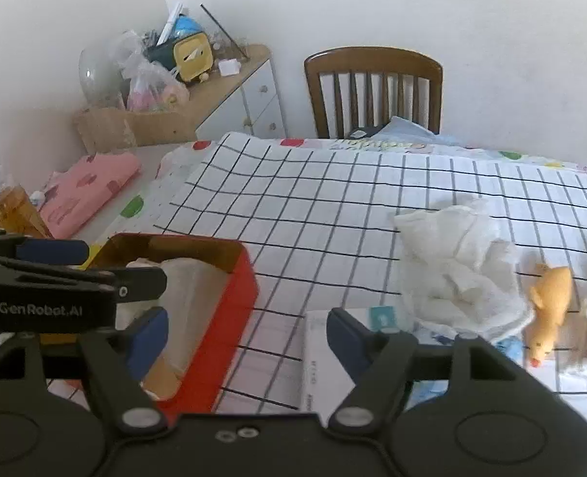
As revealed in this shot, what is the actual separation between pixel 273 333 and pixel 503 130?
1182 mm

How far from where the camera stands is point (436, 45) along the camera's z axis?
3.220ft

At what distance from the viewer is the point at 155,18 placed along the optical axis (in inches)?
39.82

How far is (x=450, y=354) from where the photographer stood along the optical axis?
0.276ft

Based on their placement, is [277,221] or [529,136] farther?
[529,136]

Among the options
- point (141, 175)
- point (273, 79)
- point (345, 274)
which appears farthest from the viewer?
point (273, 79)

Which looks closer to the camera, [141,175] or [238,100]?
[141,175]

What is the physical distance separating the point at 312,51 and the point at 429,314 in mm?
1055

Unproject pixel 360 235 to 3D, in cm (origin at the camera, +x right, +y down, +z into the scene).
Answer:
(8.1, -0.4, 43.0)

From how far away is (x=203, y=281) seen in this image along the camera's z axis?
0.349 meters

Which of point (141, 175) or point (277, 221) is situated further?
point (141, 175)

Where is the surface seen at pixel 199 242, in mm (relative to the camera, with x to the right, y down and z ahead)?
(-99, 4, 375)

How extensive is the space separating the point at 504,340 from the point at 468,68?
1037mm

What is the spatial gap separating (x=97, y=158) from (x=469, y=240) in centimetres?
69.6

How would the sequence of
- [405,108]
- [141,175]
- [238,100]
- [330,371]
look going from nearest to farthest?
[330,371] → [141,175] → [238,100] → [405,108]

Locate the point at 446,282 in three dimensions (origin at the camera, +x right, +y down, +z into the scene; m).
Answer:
(0.148, 0.043, 0.325)

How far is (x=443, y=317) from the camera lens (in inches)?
12.08

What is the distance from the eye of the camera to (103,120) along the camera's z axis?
27.90 inches

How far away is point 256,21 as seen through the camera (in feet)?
3.503

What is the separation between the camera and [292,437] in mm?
54

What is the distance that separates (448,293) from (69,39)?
98.5cm

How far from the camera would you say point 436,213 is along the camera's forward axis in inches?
16.13

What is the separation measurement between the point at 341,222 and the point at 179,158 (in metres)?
0.355
